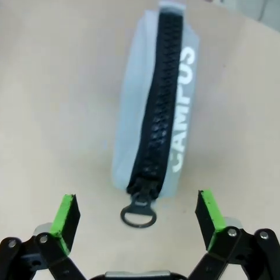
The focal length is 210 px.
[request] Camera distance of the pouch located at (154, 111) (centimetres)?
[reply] approx. 18.6 cm
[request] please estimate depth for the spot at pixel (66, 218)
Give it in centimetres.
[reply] approx. 11.9 cm
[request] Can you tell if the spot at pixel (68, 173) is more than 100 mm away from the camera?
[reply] yes
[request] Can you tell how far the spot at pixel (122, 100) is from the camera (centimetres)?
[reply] approx. 24.7 cm
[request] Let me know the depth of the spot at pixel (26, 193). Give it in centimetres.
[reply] approx. 29.3 cm
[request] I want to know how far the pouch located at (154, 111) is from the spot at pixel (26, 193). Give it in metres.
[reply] approx. 0.246 m
